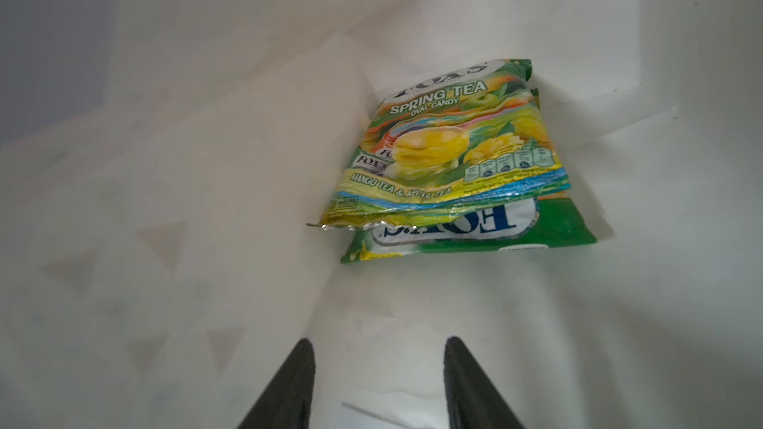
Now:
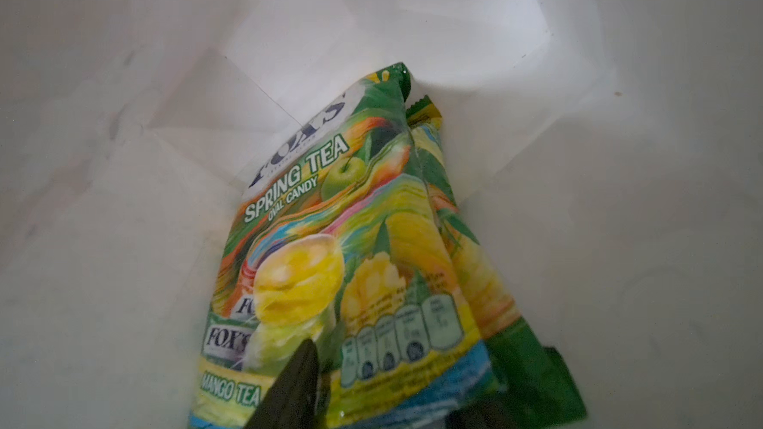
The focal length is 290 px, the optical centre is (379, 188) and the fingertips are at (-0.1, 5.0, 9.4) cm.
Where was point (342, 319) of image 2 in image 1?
[466, 162]
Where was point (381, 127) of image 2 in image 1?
[516, 82]
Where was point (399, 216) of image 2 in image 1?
[523, 119]
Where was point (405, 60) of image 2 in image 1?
[532, 59]
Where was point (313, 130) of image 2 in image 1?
[457, 76]
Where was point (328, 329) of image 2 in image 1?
[450, 168]
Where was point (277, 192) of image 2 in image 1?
[422, 101]
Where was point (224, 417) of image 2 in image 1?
[368, 193]
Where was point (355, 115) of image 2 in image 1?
[496, 73]
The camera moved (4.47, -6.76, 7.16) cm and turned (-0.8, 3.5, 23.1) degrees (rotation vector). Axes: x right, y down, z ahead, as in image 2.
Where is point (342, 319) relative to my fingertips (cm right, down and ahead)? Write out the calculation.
Match in image 1: (466, 162)
Lens distortion: small
Corrected for the turn = (466, 162) rotated by (0.8, -3.5, -23.1) degrees = (430, 130)
Parallax in y = 130 - 319 = -189 px
Pixels from centre = 130 - 188 = -58 px
Depth = (focal length × move down - pixels from centre × move ahead) / parallax = (290 × (-6.76) - (-58) × 7.16) / (-189) = (-1960.4 - (-415.28)) / (-189) = -1545.12 / (-189) = 8.2 cm
Right of the camera ≈ -1.0 cm
Down from the camera ≈ 3.5 cm
Offset = (right, down, depth) - fingertips = (-1.0, 3.5, 8.2) - (-0.1, 5.0, 9.4) = (-0.9, -1.5, -1.2) cm
Between the fingers? no
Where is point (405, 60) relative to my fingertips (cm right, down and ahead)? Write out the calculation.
Match in image 1: (532, 59)
Lens distortion: small
Corrected for the turn = (532, 59) rotated by (0.8, -3.5, -23.1) degrees = (450, 12)
Parallax in y = 12 - 60 = -48 px
Pixels from centre = 12 - 188 = -176 px
Depth = (focal length × move down - pixels from centre × move ahead) / parallax = (290 × (-6.76) - (-176) × 7.16) / (-48) = (-1960.4 - (-1260.16)) / (-48) = -700.24 / (-48) = 14.6 cm
Right of the camera ≈ 1.3 cm
Down from the camera ≈ -6.1 cm
Offset = (right, down, depth) - fingertips = (1.3, -6.1, 14.6) - (-0.1, 5.0, 9.4) = (1.4, -11.1, 5.2) cm
Between the fingers? no
